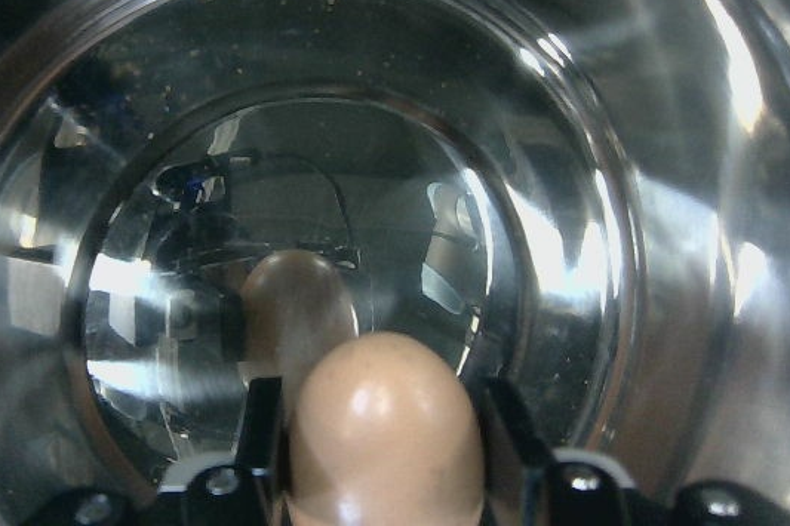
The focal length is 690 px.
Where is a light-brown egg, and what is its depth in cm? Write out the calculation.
Pixel: (387, 452)
Endpoints: (289, 428), (478, 428)
Apparent size = 478 - 289 = 189 px
True size ≈ 3.8 cm
Depth = focal length × true size / apparent size = 690 × 3.8 / 189 = 13.9 cm
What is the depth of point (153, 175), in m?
0.185
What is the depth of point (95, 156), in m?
0.173
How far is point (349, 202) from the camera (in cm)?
20.1
